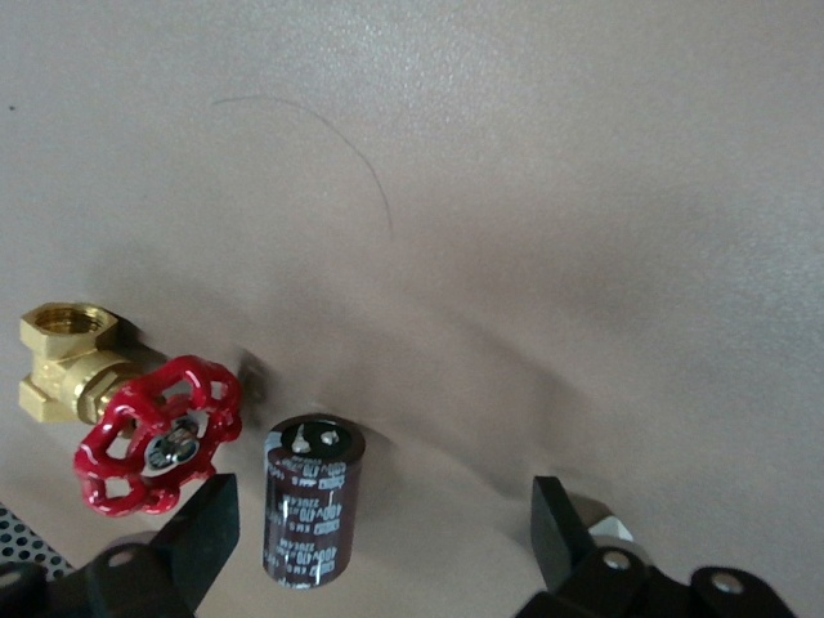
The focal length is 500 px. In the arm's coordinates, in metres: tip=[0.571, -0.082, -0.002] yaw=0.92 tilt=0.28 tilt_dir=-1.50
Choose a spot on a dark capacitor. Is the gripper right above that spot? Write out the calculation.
Dark capacitor: pixel (313, 515)
Spot straight below the gripper: (389, 493)
Error right in the picture ≈ -0.015 m
Error up in the picture ≈ 0.008 m (measured parallel to the ground, though from here the point appears below the landing spot)
Picture right, in the arm's axes = (cos(yaw), sin(yaw)) = (cos(0.92), sin(0.92)) = (0.606, 0.796)
Picture up, in the arm's axes = (-sin(yaw), cos(yaw)) = (-0.796, 0.606)
Move = error right × picture right + error up × picture up = -0.015 × (0.606, 0.796) + 0.008 × (-0.796, 0.606) = (-0.015, -0.007) m
New position = tip + move = (0.571, -0.082) + (-0.015, -0.007) = (0.556, -0.089) m
Distance to move = √((-0.015)² + (-0.007)²) = 0.017 m
Lined up (within 0.02 m)? 0.017 < 0.02, so yes
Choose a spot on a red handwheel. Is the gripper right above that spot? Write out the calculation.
Red handwheel: pixel (155, 430)
Spot straight below the gripper: (389, 493)
Error right in the picture ≈ -0.053 m
Error up in the picture ≈ 0.040 m
Picture right, in the arm's axes = (cos(yaw), sin(yaw)) = (cos(0.92), sin(0.92)) = (0.606, 0.796)
Picture up, in the arm's axes = (-sin(yaw), cos(yaw)) = (-0.796, 0.606)
Move = error right × picture right + error up × picture up = -0.053 × (0.606, 0.796) + 0.040 × (-0.796, 0.606) = (-0.064, -0.018) m
New position = tip + move = (0.571, -0.082) + (-0.064, -0.018) = (0.507, -0.100) m
Distance to move = √((-0.064)² + (-0.018)²) = 0.066 m
Lined up (within 0.02 m)? 0.066 ≥ 0.02, so no
